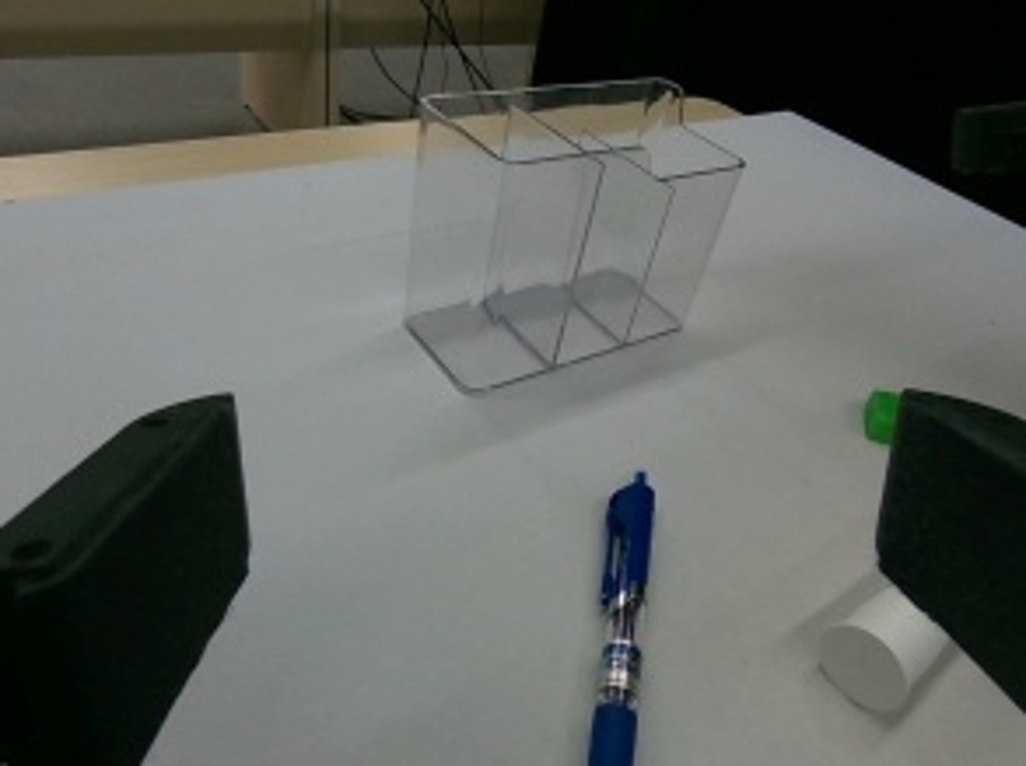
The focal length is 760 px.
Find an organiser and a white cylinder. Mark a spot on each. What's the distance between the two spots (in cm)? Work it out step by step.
Organiser: at (572, 187), depth ≈ 26.3 cm
White cylinder: at (884, 645), depth ≈ 21.1 cm
Offset in the image plane ≈ 16.3 cm
Depth offset = 26.3 - 21.1 = 5.2 cm
Total distance = sqrt(offset in the image plane^2 + depth offset^2) = sqrt(16.3^2 + 5.2^2) = 17.1 cm
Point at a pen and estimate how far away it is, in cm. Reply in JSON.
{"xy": [632, 505], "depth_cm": 26.1}
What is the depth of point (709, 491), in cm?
28.5
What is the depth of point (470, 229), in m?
0.269
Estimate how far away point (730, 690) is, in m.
0.221
